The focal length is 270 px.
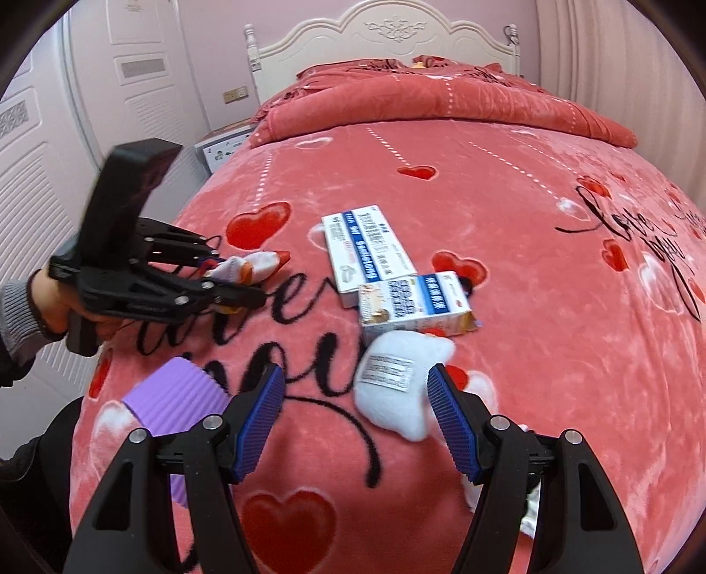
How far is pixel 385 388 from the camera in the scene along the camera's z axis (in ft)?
0.442

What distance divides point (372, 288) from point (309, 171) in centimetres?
30.4

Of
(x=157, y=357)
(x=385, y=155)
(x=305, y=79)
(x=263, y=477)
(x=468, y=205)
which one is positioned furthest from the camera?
(x=305, y=79)

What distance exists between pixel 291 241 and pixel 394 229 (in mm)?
105

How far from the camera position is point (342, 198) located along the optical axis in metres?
0.319

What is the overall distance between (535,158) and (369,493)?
0.599 meters

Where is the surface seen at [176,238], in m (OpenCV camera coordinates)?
(-0.159, -0.057, 0.205)

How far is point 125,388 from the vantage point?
6.63 inches

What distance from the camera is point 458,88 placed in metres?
0.535

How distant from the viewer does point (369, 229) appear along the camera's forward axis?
0.235m

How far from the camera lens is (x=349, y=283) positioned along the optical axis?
0.633ft

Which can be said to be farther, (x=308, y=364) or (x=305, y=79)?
(x=305, y=79)

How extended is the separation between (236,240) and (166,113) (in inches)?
55.89

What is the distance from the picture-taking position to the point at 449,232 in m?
0.251

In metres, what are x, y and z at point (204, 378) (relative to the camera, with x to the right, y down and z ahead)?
(-0.083, 0.043, 0.133)

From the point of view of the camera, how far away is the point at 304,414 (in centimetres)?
15.3

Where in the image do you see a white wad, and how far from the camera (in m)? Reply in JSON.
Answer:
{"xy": [397, 384], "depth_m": 0.133}

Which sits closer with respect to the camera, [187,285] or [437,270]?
[187,285]
